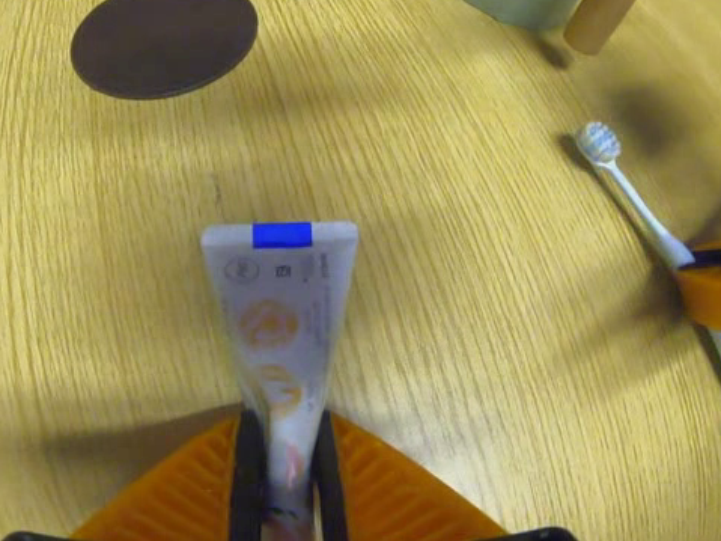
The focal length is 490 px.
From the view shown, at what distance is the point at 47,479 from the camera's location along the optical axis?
0.137 meters

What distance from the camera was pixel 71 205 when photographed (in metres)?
0.166

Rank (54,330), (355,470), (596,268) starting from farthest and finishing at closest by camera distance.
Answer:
(596,268)
(54,330)
(355,470)

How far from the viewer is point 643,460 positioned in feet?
0.571

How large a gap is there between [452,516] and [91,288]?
0.148 m

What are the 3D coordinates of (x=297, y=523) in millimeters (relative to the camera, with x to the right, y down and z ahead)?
(-14, 79, 114)

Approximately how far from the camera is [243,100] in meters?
0.189

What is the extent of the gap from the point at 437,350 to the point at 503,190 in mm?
81

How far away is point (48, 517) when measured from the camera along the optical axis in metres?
0.133

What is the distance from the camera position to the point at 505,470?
16.5 cm

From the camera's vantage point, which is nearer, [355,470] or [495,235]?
[355,470]

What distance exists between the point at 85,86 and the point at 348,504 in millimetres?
218

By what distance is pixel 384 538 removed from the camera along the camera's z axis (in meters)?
0.086

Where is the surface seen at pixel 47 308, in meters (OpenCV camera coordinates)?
(-0.117, 0.020, 0.154)

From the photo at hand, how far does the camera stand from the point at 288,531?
112 millimetres

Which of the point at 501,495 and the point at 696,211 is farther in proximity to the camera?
the point at 696,211

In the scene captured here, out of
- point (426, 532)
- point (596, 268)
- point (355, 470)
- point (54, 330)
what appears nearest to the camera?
point (426, 532)

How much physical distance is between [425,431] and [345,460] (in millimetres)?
54

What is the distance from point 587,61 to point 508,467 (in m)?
0.239

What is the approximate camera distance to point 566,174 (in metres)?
0.206

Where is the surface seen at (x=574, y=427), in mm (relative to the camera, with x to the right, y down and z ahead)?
(88, 73, 173)

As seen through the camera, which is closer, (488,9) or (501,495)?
(501,495)

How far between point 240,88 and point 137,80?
49 mm
